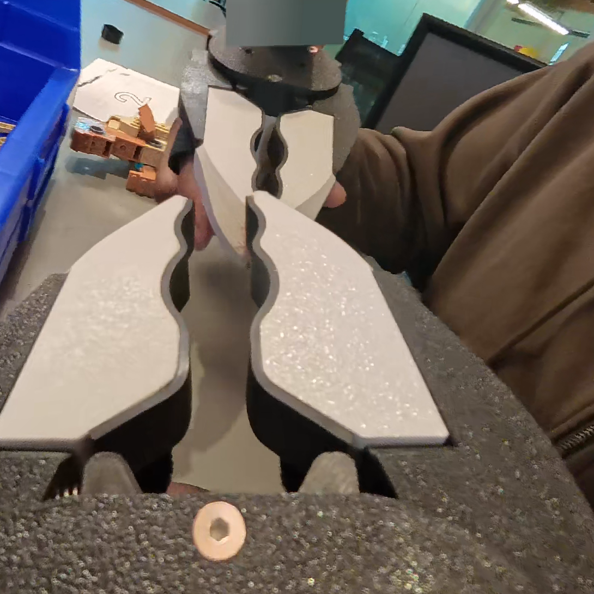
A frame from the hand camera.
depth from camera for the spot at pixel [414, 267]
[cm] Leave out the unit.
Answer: 49.4
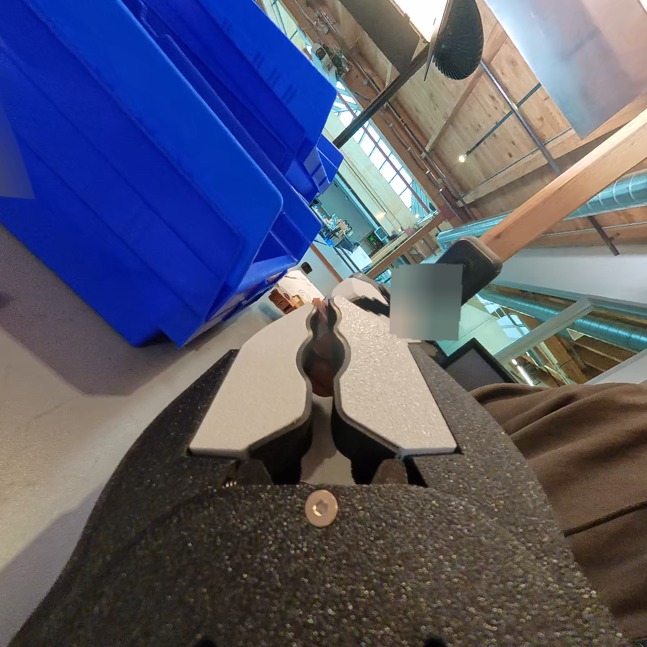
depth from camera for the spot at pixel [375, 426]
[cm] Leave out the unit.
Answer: 6.9
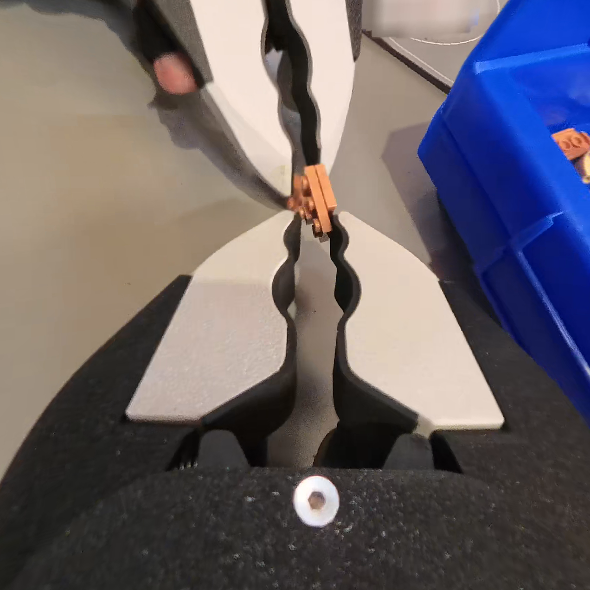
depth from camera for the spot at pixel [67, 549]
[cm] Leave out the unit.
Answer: 5.2
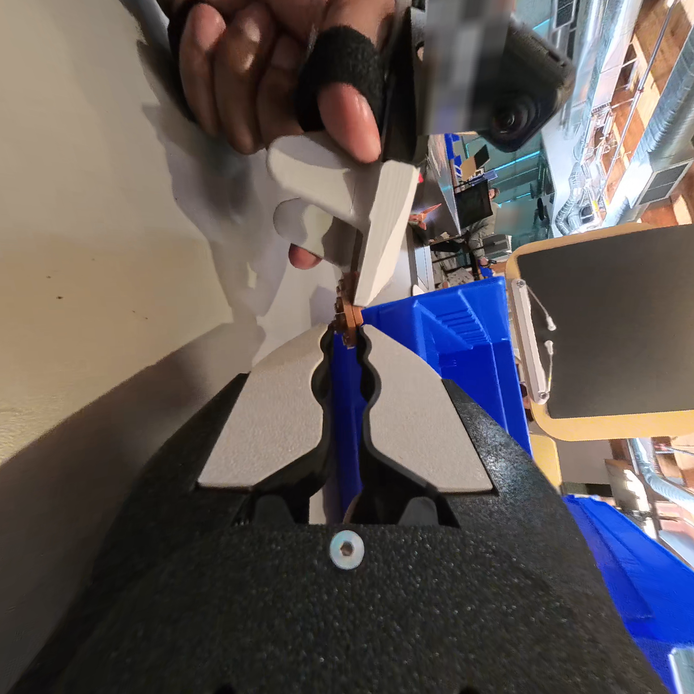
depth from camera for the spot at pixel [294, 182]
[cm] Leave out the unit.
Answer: 11.4
